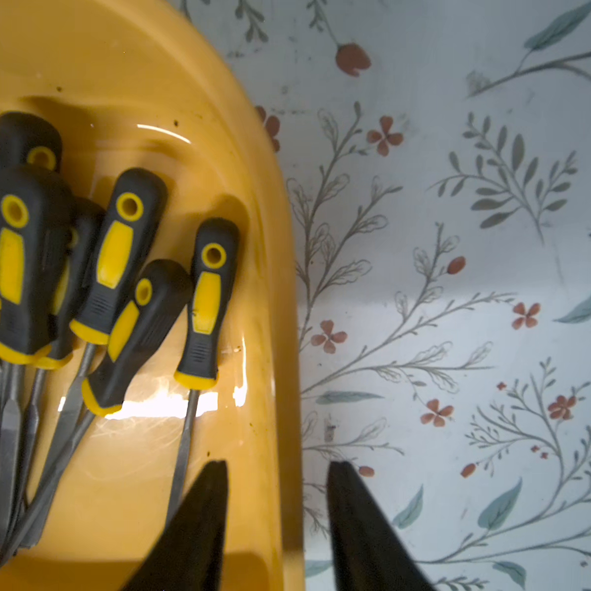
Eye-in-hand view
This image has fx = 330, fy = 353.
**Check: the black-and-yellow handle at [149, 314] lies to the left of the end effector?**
yes

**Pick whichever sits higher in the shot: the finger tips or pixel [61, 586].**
the finger tips

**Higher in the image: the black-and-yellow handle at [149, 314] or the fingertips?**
the black-and-yellow handle at [149, 314]

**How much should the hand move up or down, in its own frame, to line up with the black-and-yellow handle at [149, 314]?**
up 1.2 in

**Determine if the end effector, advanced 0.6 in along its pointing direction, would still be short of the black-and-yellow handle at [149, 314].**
yes

